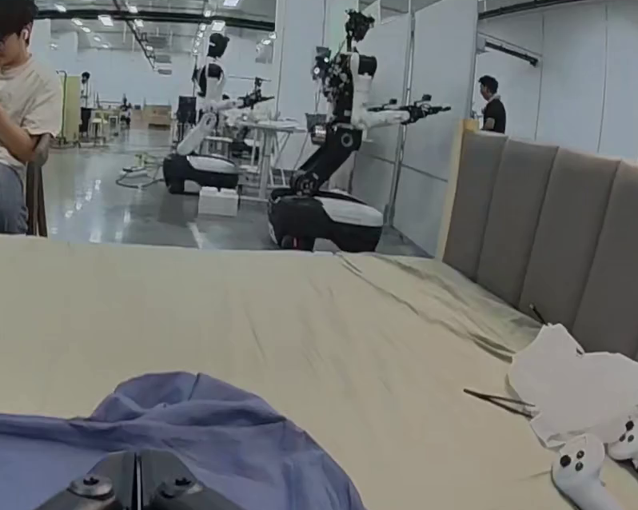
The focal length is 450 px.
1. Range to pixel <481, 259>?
108.8 centimeters.
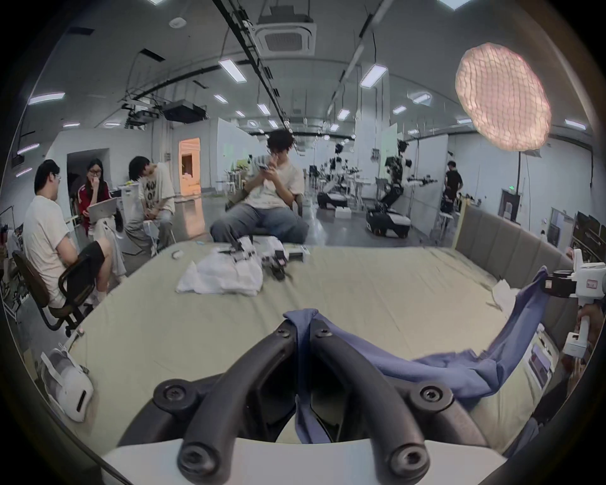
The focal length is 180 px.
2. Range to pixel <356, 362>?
6.3 centimeters.
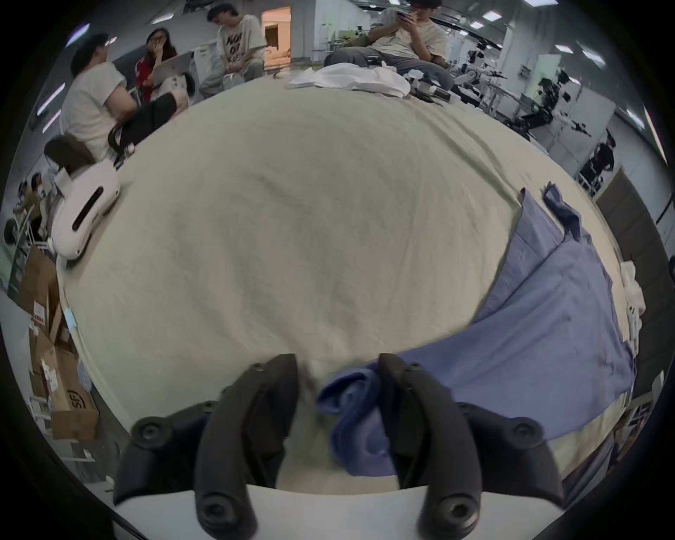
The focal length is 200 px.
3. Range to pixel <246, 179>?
17.7 centimeters.
